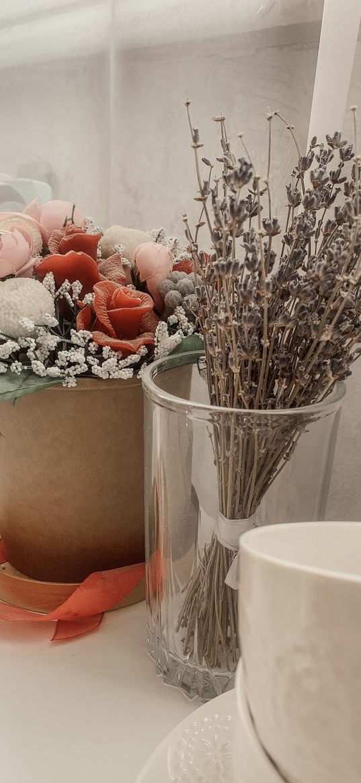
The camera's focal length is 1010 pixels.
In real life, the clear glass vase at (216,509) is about 16 centimetres long.
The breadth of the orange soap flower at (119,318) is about 4 centimetres.
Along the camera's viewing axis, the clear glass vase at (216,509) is 47 centimetres out.
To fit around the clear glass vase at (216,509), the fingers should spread 8 centimetres.
